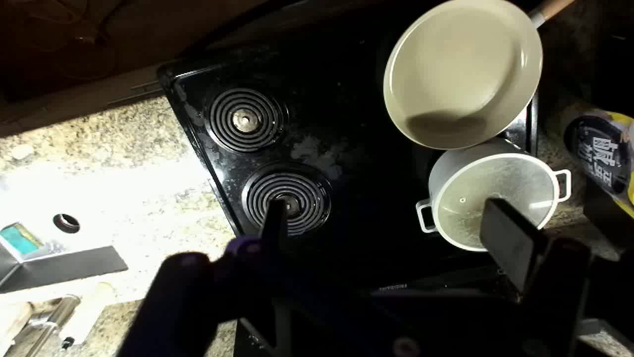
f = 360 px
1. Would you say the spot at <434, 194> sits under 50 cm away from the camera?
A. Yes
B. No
B
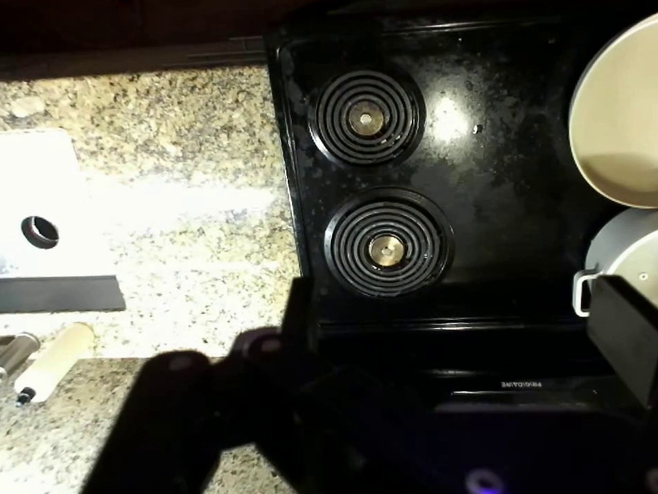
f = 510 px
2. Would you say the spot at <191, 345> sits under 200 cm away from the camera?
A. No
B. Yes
B
